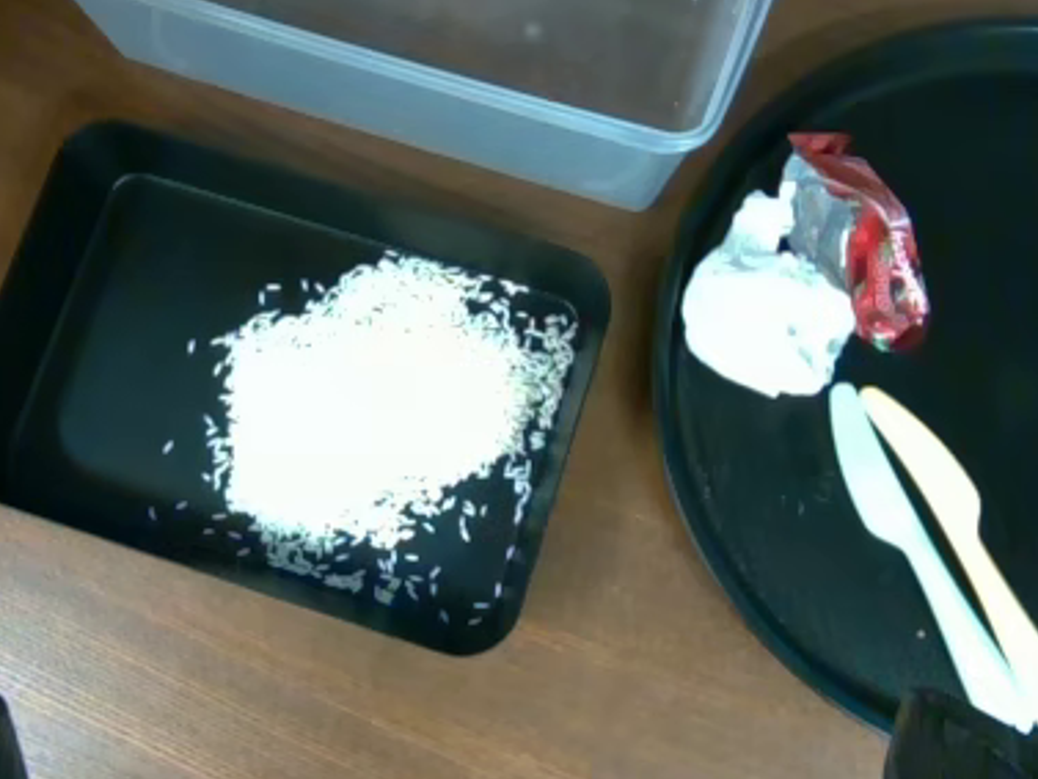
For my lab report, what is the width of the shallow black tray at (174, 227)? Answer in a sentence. I'd estimate 19.3 cm.
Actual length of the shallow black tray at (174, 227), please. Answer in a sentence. It's about 27.3 cm long.
